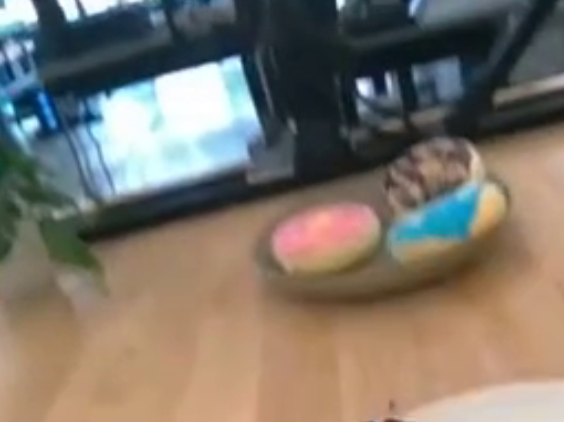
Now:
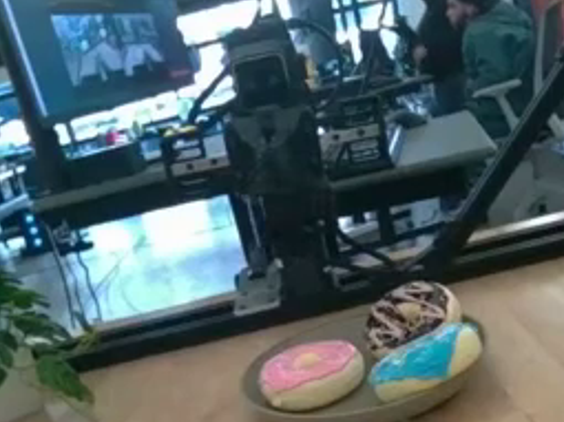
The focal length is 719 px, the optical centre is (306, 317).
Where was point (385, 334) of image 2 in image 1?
[404, 195]
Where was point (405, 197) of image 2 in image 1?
[428, 55]
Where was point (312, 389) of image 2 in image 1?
[327, 253]
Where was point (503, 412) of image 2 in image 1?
[527, 273]
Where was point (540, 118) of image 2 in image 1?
out of view
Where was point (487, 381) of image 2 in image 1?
[512, 242]
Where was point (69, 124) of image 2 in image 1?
out of view
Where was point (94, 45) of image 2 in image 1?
out of view
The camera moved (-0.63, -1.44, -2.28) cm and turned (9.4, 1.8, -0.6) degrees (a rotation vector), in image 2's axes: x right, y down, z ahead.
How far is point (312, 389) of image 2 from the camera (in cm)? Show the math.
Match in image 1: (327, 253)
Lens distortion: small
Without the rotation = (327, 253) rotated by (-9.4, -1.8, 0.6) degrees = (304, 371)
Parallax in y = 371 − 389 = -18 px
Pixels from centre = 371 − 317 = 54 px
Depth = (focal length × move down − pixels from centre × move ahead) / parallax = (719 × (-1.44) − 54 × (-2.28)) / (-18) = (-1035.36 − (-123.12)) / (-18) = -912.24 / (-18) = 50.7 cm
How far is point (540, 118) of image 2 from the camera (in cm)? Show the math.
Match in image 1: out of view, so can't triangulate
Estimated depth ≈ 72.2 cm
